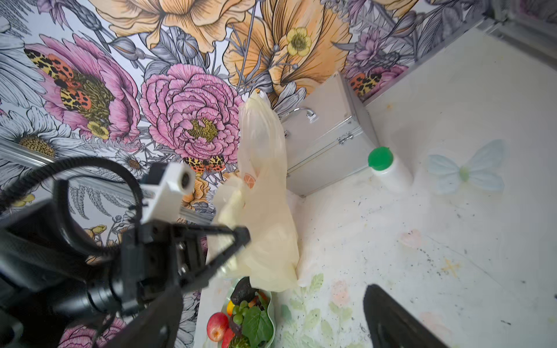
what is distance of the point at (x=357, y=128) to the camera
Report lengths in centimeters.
The camera is 39.0 centimeters from the point at (x=357, y=128).
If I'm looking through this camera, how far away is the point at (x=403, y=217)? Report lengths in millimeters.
Roughly 385 millimeters from the viewpoint.
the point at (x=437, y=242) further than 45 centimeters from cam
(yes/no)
no
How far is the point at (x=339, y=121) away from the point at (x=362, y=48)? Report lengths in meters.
The distance is about 0.243 meters.
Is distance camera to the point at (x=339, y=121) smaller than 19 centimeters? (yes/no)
no
